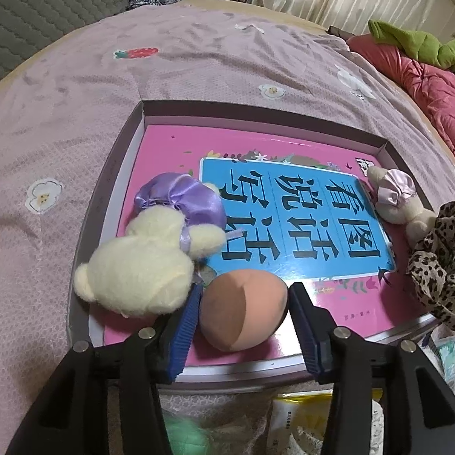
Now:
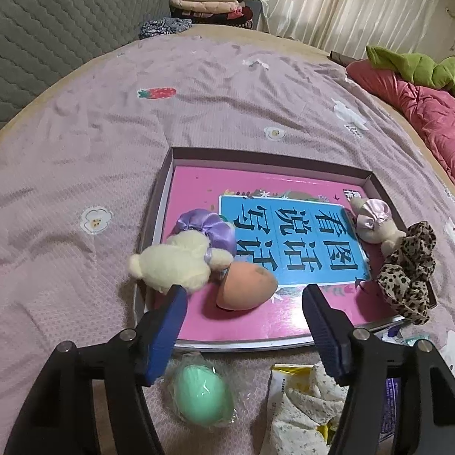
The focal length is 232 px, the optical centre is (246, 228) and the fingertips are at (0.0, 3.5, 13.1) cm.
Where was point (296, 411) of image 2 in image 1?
out of view
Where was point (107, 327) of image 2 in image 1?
[49, 341]
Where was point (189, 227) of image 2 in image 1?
[152, 203]
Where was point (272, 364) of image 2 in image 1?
[274, 394]
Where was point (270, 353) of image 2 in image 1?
[273, 379]
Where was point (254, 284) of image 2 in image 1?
[249, 288]
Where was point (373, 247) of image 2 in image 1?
[395, 228]
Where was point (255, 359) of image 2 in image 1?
[252, 389]
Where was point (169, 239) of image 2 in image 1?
[127, 228]
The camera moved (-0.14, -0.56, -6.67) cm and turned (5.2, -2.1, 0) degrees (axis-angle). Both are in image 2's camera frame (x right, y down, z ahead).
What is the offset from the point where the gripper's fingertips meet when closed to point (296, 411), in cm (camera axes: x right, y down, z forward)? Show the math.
In image 1: out of view, so can't triangulate
Depth ~ 12.4 cm
Right of the camera ~ 3.6 cm
Down from the camera ~ 13.0 cm
From the fingertips = (right, down, depth) - fingertips = (3.6, 13.0, 12.4) - (0.0, 3.5, 13.1) = (3.6, 9.5, -0.7) cm
Between the fingers? no
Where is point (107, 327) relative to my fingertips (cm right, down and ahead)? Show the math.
In image 1: (49, 341)
Lens distortion: too large to triangulate
Depth ~ 15.4 cm
Right of the camera ~ -11.5 cm
Down from the camera ~ 8.2 cm
From the fingertips = (right, down, depth) - fingertips = (-11.5, 8.2, 15.4) - (0.0, 3.5, 13.1) = (-11.5, 4.7, 2.3) cm
Between the fingers? no
